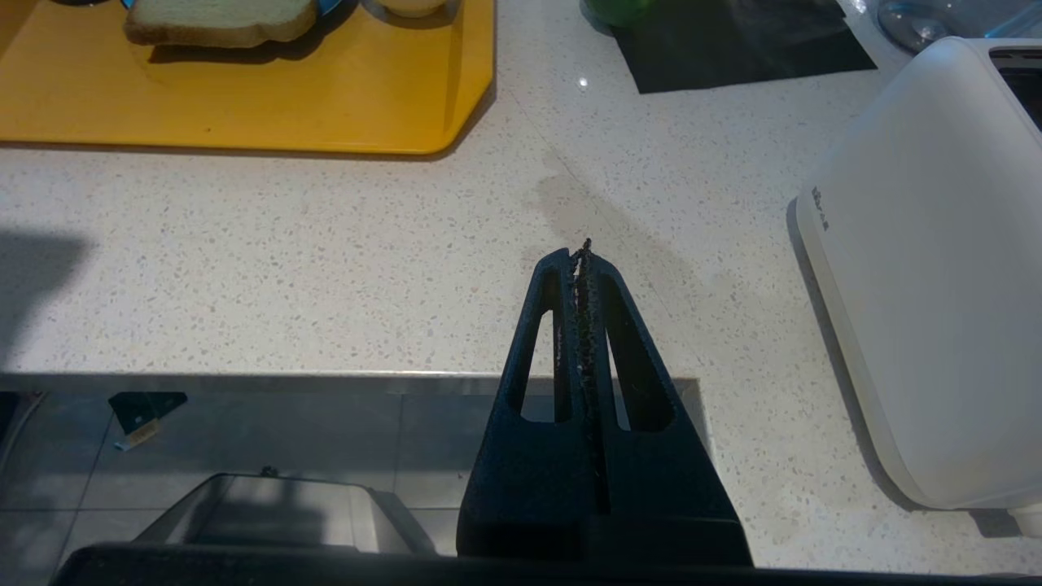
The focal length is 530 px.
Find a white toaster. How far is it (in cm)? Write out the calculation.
Location: (937, 268)
Edges: (919, 53), (919, 503)
Size in pixels = 503 - 53 = 450 px
Physical size ≈ 24.6 cm
Distance = focal length · physical size / size in pixels = 530 · 24.6 / 450 = 29.0 cm
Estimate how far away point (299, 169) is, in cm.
39.6
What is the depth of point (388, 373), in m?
0.33
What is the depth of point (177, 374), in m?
0.32
